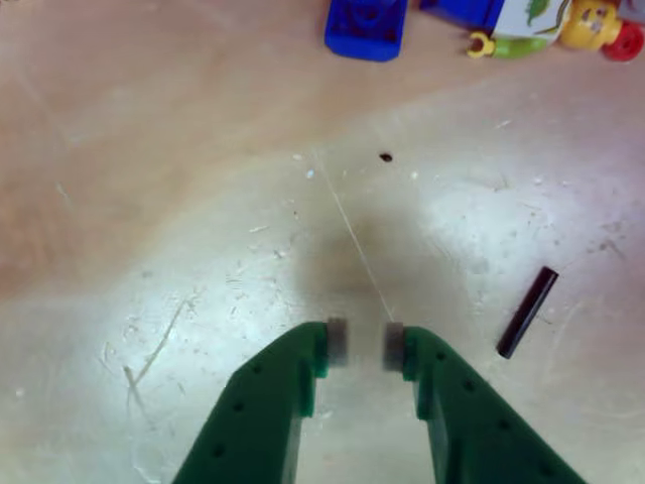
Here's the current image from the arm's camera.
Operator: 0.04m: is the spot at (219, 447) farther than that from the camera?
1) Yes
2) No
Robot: 1) Yes
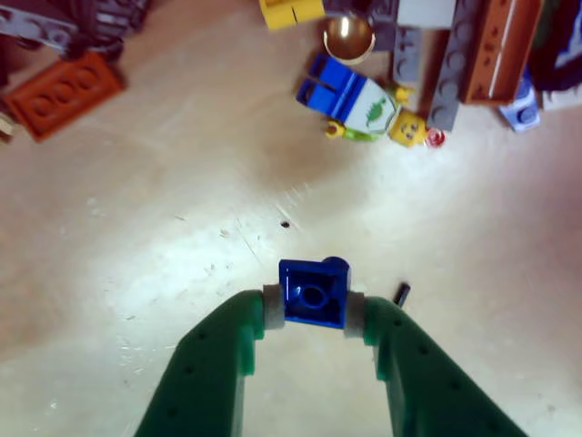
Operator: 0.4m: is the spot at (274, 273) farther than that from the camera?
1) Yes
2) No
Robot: 2) No
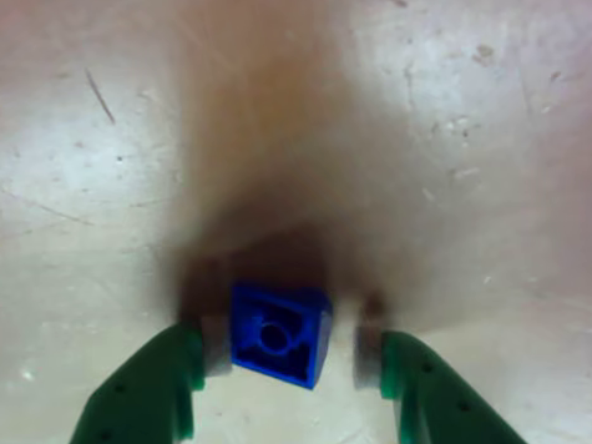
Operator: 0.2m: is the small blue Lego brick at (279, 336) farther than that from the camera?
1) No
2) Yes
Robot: 1) No
